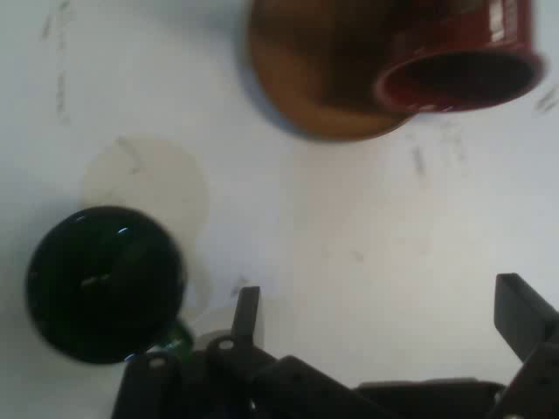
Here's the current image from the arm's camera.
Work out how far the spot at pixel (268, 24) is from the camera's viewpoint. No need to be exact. Approximately 39 cm.
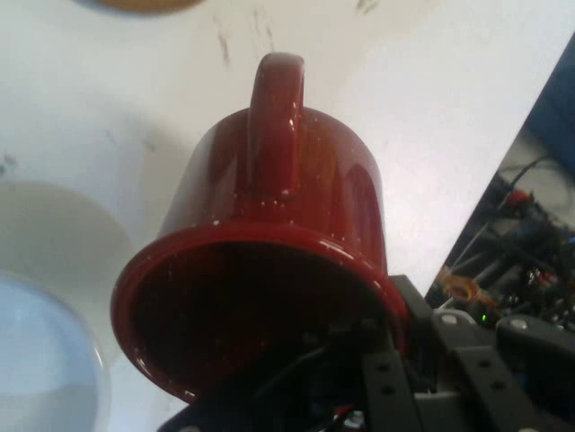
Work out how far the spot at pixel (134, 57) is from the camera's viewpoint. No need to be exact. Approximately 36 cm.
